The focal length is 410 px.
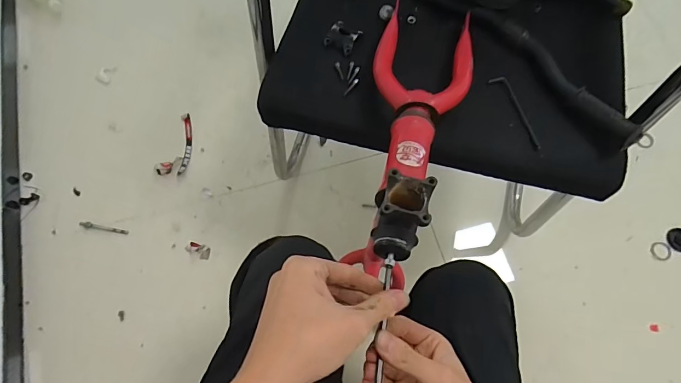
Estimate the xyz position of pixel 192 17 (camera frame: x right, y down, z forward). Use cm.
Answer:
(-41.1, -48.6, 113.4)

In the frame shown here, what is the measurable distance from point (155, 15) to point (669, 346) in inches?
58.27

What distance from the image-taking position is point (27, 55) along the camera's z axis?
43.16 inches

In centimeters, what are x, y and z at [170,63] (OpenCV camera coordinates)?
(-45.3, -34.2, 108.5)

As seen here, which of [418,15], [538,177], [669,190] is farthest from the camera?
[669,190]

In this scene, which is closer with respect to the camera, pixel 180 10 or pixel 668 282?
pixel 668 282

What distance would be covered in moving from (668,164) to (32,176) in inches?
59.63

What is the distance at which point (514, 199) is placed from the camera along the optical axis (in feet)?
3.050

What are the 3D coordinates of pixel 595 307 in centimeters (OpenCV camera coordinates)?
(55.4, 25.1, 88.3)

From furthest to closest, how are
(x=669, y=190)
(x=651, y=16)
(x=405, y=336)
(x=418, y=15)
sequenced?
(x=651, y=16) → (x=669, y=190) → (x=418, y=15) → (x=405, y=336)

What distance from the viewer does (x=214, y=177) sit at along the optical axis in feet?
3.218

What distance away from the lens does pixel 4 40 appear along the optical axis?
1.055 metres

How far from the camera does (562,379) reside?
0.863 meters

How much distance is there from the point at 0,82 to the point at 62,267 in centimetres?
50.6

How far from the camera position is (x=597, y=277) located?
0.897 meters

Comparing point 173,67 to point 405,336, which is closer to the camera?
point 405,336

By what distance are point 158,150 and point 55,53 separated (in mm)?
414

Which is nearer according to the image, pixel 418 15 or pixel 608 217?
pixel 418 15

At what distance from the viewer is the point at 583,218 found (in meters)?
0.916

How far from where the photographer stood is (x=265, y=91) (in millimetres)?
553

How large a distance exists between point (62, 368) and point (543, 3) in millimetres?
1106

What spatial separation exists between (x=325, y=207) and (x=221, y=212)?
0.243 meters

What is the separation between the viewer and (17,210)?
0.939m
